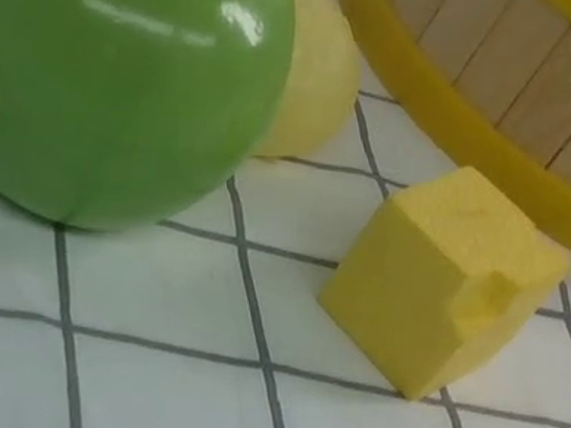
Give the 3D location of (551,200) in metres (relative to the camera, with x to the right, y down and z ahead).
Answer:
(0.073, -0.003, 0.389)

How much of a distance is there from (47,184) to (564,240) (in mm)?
169

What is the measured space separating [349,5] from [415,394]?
16.4cm

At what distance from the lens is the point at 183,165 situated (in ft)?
0.922

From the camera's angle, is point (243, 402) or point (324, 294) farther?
point (324, 294)

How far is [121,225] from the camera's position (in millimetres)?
298

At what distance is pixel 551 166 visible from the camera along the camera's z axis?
38.6cm

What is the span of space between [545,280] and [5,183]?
0.123 metres

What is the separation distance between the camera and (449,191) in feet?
1.042

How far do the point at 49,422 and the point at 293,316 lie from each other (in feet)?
0.257

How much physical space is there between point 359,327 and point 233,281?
31 mm

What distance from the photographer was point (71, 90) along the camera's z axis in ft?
0.870

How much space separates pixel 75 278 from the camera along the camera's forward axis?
290 millimetres

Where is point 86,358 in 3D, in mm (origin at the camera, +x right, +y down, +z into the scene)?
(-41, 30, 274)

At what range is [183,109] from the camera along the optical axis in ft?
0.891

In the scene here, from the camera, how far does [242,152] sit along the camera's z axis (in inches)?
11.46

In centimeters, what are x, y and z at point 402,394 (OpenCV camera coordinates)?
(2.7, 4.2, 31.3)

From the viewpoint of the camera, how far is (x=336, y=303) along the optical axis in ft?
1.048

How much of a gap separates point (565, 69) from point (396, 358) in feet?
0.350
